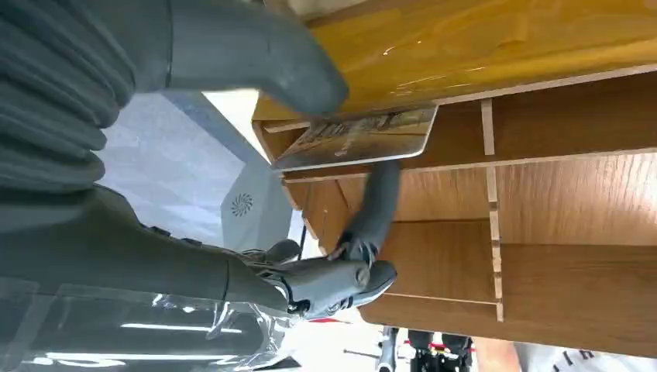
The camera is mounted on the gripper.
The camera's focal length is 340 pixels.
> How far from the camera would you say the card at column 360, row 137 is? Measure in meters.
approx. 0.119 m
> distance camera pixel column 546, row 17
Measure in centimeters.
approx. 11.6 cm
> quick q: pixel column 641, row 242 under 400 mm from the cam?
yes
